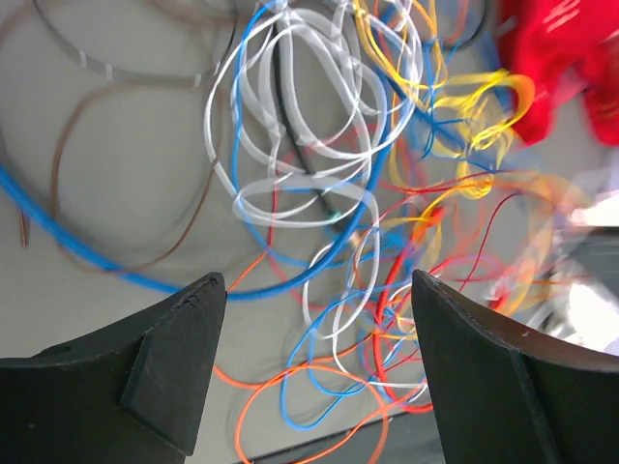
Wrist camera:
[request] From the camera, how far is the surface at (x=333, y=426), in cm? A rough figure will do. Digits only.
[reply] 32
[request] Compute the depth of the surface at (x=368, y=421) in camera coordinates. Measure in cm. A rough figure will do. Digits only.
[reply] 35
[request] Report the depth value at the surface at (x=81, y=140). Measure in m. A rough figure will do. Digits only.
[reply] 0.20
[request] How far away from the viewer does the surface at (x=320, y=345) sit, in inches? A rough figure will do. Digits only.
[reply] 12
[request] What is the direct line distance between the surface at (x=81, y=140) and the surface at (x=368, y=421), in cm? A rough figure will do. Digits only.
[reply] 32
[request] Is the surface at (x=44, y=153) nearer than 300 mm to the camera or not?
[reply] Yes
